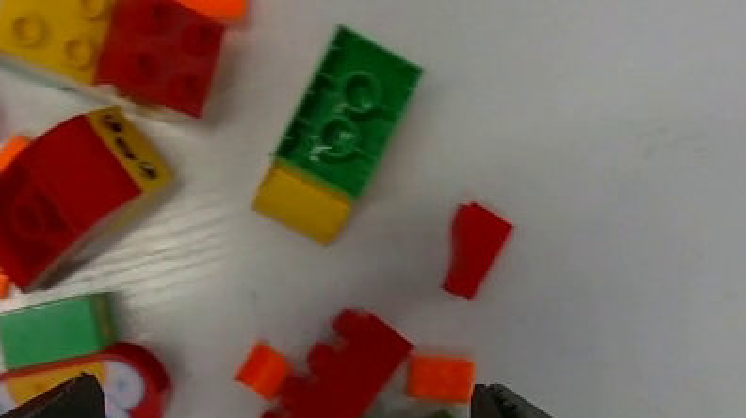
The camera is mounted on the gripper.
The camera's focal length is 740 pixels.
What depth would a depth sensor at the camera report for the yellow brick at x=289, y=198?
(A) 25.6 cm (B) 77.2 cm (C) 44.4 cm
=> (A)
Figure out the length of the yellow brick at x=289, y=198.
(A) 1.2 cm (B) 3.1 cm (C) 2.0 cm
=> (B)
